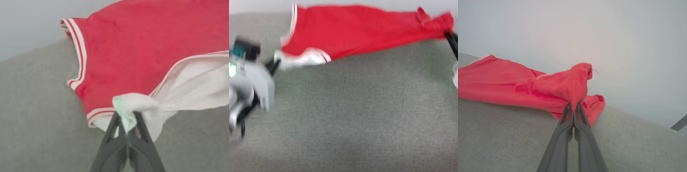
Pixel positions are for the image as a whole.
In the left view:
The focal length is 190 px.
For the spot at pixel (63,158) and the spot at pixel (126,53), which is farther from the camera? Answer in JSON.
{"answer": "spot at pixel (126,53)"}
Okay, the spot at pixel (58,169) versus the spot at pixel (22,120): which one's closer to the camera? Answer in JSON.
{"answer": "spot at pixel (58,169)"}
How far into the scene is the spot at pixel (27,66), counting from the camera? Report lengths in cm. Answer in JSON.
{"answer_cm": 30.0}
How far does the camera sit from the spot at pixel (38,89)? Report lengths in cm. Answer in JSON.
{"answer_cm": 26.8}
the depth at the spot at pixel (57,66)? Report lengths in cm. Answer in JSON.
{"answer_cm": 28.5}
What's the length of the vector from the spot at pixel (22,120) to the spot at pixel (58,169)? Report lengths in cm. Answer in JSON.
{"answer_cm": 8.3}
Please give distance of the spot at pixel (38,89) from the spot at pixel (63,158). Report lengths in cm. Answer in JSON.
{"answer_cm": 10.7}
